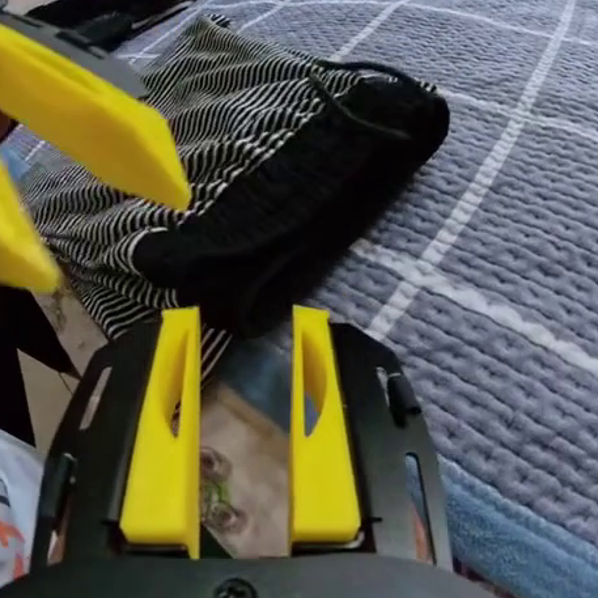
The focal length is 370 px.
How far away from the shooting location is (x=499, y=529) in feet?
0.377

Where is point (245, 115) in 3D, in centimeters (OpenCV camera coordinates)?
(-3.1, -11.3, 20.9)

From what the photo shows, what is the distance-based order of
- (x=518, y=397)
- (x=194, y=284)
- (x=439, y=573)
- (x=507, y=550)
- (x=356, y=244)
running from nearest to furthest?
1. (x=439, y=573)
2. (x=507, y=550)
3. (x=518, y=397)
4. (x=194, y=284)
5. (x=356, y=244)

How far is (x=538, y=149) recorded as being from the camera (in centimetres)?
19.2

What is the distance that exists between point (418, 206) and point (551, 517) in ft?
0.536

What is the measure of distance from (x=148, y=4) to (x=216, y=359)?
69.4cm

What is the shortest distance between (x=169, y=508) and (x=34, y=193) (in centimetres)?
37.9

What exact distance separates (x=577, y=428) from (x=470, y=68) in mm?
263

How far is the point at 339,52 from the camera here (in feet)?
0.971

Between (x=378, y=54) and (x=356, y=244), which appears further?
(x=378, y=54)

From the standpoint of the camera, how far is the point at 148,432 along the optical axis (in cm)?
7.2

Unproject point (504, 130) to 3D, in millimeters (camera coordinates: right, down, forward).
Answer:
(134, -109, 207)

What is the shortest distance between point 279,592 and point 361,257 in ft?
0.542

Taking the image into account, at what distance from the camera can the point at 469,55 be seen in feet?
0.831

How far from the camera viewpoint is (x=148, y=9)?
1.676 feet

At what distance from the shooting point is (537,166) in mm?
187

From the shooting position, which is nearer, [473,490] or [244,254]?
[473,490]

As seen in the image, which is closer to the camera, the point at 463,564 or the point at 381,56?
the point at 463,564

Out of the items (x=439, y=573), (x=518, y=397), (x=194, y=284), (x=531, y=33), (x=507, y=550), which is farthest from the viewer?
(x=531, y=33)

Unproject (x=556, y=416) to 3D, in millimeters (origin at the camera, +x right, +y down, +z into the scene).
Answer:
(107, 46, 127)

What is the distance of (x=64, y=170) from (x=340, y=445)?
0.368m

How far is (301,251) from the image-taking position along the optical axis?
0.180 meters

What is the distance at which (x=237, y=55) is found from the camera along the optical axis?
269 mm
